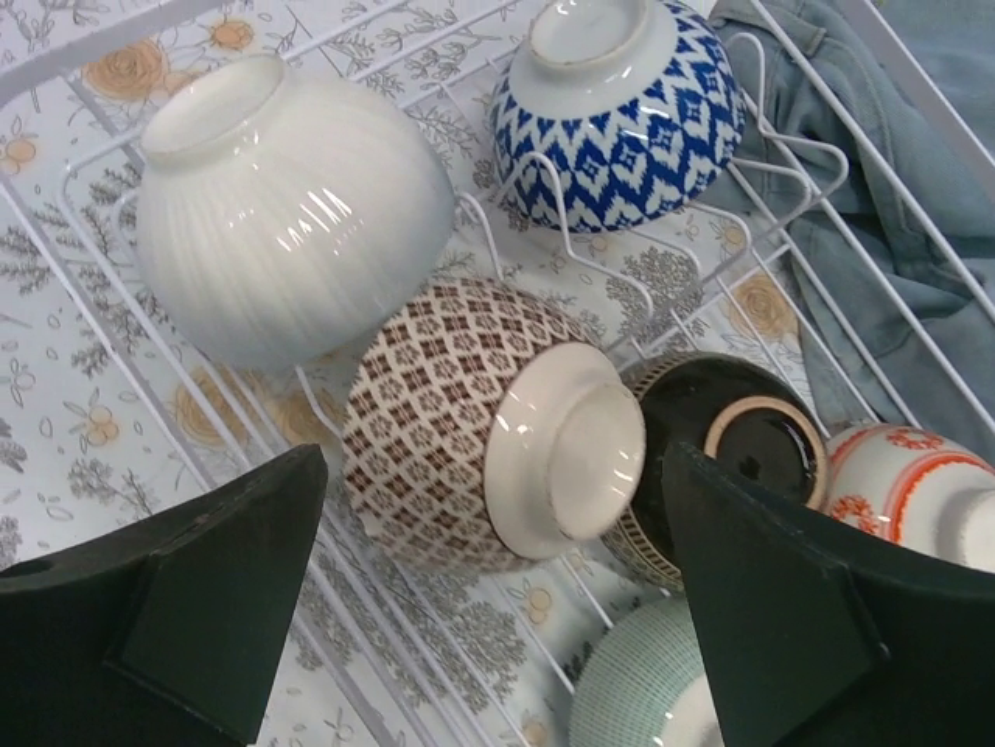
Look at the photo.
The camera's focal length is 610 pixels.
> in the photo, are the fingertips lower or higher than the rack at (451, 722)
The fingertips are higher in the photo.
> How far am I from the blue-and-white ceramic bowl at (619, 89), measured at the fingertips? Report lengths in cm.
15.9 cm from the fingertips.
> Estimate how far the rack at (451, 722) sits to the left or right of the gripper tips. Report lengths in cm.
It comes to 2.0 cm to the left.
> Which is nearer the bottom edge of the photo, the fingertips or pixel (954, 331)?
The fingertips are nearer the bottom of the photo than pixel (954, 331).
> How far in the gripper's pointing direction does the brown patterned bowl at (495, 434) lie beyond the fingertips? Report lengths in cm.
Roughly 2.3 cm.
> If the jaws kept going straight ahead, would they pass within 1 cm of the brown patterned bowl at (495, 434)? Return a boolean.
false
